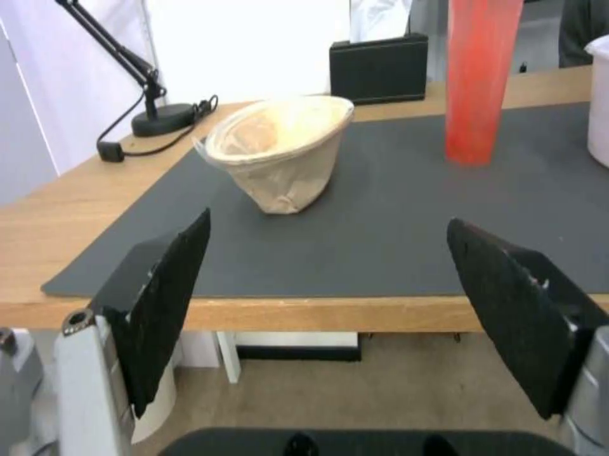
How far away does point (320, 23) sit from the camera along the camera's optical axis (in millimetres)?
763

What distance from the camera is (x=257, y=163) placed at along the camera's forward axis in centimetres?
26.4

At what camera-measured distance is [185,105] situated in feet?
2.387

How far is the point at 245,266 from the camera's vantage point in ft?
0.907

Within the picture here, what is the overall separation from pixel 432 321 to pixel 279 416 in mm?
942

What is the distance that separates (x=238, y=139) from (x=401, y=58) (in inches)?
16.21

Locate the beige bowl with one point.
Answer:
(278, 147)

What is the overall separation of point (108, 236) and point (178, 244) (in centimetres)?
30.6

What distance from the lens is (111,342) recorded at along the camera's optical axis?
74 millimetres

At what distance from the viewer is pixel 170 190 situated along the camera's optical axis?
0.423 meters

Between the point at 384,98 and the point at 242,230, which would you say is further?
the point at 384,98

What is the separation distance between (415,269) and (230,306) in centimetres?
14.9

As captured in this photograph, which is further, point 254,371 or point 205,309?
point 254,371

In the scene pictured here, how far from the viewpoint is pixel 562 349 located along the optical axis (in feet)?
0.244

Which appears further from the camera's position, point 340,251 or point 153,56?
point 153,56

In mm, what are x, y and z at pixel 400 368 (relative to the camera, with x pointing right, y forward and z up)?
(350, 1117, -376)

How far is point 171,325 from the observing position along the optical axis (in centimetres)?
9.6

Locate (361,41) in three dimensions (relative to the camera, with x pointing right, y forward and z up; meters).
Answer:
(0.124, 0.656, 0.303)
